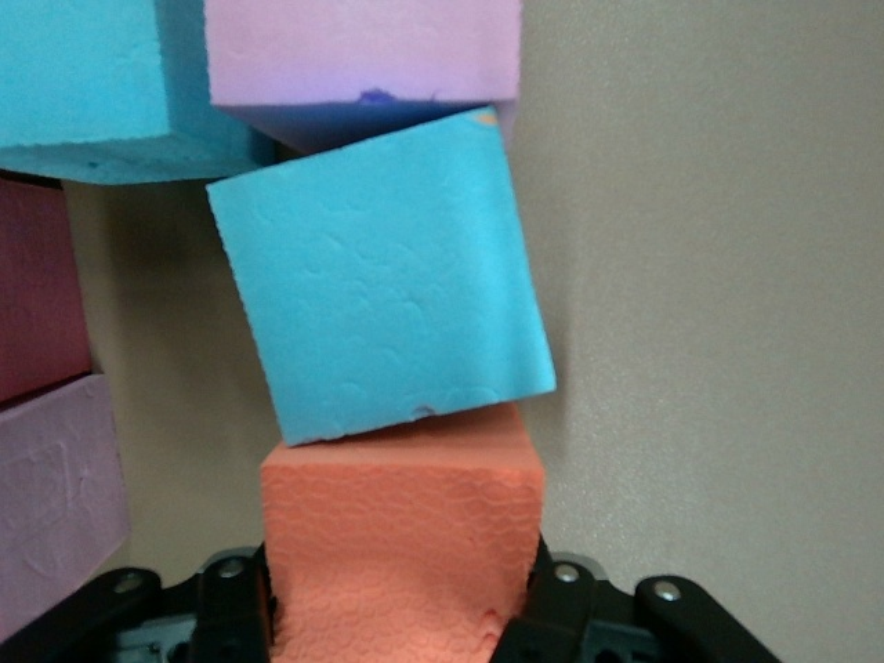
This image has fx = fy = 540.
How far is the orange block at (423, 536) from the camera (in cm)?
11.4
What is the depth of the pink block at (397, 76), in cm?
10.7
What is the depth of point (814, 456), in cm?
16.7
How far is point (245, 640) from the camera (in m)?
0.085
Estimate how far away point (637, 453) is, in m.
0.170
